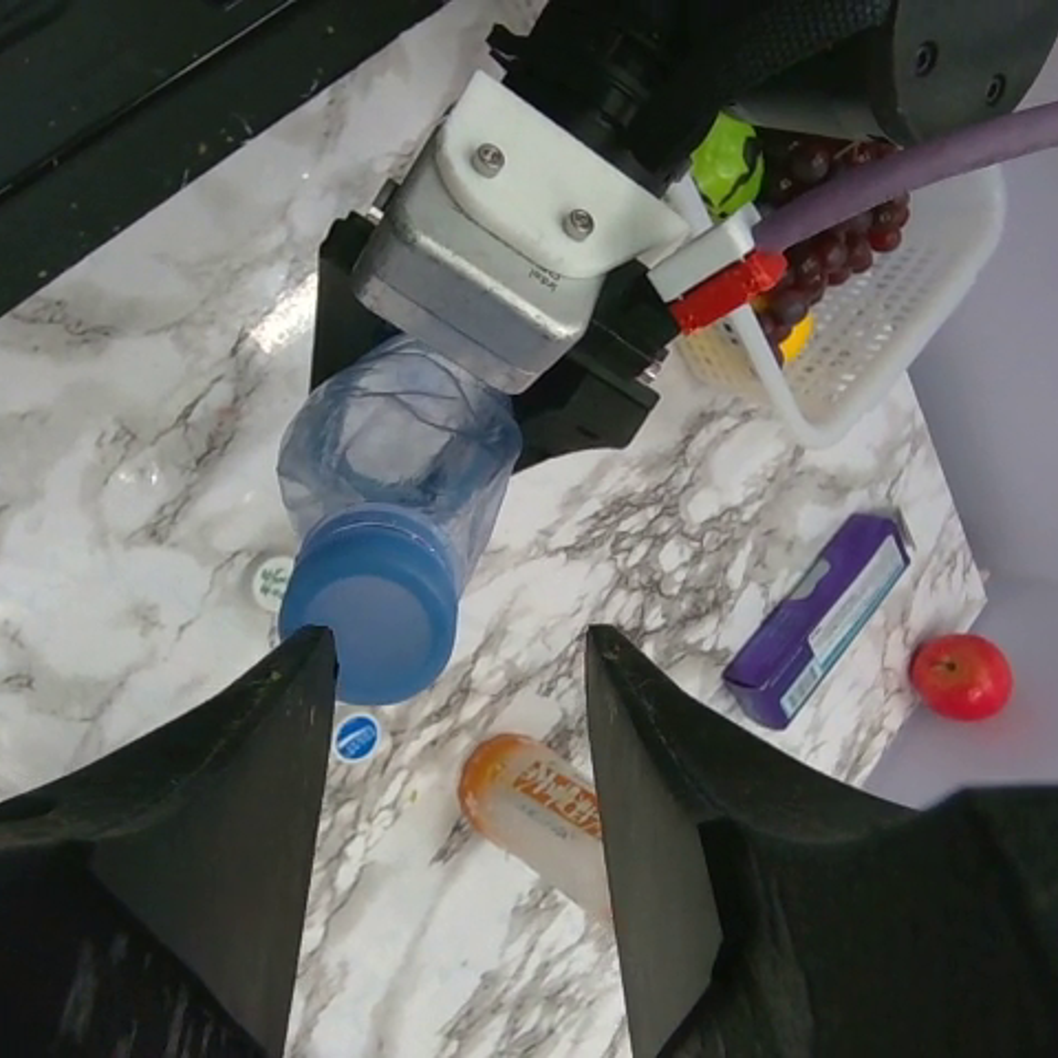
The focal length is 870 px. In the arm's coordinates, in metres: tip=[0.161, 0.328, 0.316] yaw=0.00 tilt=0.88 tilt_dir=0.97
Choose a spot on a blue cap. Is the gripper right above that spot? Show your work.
Blue cap: at (371, 583)
Where the gripper would land: (426, 632)
Error right in the picture ≈ -0.008 m
Error up in the picture ≈ 0.010 m
Picture right, in the arm's axes = (cos(yaw), sin(yaw)) = (cos(0.00), sin(0.00)) = (1.000, 0.000)
Picture up, in the arm's axes = (-sin(yaw), cos(yaw)) = (0.000, 1.000)
Move = error right × picture right + error up × picture up = -0.008 × (1.000, 0.000) + 0.010 × (0.000, 1.000) = (-0.008, 0.010) m
New position = tip + move = (0.161, 0.328) + (-0.008, 0.010) = (0.153, 0.338) m
Distance to move = √((-0.008)² + 0.010²) = 0.013 m
Lined up (within 0.02 m)? 0.013 < 0.02, so yes
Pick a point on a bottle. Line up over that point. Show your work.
Bottle: at (402, 452)
Where the gripper would land: (426, 632)
Error right in the picture ≈ 0.019 m (measured parallel to the ground, though from here the point appears left of the landing spot)
Error up in the picture ≈ 0.029 m
Picture right, in the arm's axes = (cos(yaw), sin(yaw)) = (cos(0.00), sin(0.00)) = (1.000, 0.000)
Picture up, in the arm's axes = (-sin(yaw), cos(yaw)) = (0.000, 1.000)
Move = error right × picture right + error up × picture up = 0.019 × (1.000, 0.000) + 0.029 × (0.000, 1.000) = (0.019, 0.029) m
New position = tip + move = (0.161, 0.328) + (0.019, 0.029) = (0.180, 0.357) m
Distance to move = √(0.019² + 0.029²) = 0.035 m
Already lined up (within 0.02 m)? 0.035 ≥ 0.02, so no
